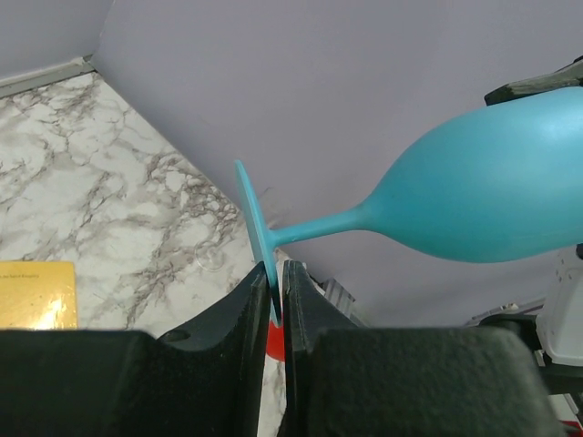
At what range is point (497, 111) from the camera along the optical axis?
164mm

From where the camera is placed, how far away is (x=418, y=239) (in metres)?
0.162

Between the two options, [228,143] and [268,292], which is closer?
[268,292]

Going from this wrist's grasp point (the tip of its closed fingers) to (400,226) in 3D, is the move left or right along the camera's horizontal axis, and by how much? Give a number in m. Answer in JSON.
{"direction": "right", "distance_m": 0.055}

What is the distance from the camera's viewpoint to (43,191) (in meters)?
0.544

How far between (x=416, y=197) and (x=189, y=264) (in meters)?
0.568

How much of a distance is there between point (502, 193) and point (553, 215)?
0.87 inches

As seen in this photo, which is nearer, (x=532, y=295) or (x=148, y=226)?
(x=148, y=226)

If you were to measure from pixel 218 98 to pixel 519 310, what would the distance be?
800 mm

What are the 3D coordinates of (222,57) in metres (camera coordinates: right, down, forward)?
(-0.138, -0.316, 0.678)

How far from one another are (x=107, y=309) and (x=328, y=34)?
22.12 inches

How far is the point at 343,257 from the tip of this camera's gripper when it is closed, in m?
0.724

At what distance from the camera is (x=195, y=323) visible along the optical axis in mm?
82

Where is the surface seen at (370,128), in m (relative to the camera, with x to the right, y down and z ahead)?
(0.141, -0.176, 0.666)

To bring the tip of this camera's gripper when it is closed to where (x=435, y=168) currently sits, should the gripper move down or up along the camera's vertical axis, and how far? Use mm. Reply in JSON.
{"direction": "up", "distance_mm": 42}

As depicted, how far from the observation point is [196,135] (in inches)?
31.27

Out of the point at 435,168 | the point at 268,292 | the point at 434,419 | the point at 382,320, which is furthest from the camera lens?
the point at 382,320

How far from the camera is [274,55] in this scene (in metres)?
0.646

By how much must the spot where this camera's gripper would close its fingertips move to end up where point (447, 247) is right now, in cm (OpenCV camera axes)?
(7.5, -0.8, 0.9)

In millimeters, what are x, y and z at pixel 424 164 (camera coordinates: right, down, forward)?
(57, -26, 157)

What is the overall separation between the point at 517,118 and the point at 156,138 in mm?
727

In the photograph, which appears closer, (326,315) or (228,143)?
(326,315)

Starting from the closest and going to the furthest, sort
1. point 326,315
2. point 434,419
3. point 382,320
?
point 434,419 → point 326,315 → point 382,320

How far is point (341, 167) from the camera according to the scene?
0.731 metres

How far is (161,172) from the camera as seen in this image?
71.9cm

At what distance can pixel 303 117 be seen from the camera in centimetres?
69.4

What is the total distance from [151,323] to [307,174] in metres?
0.418
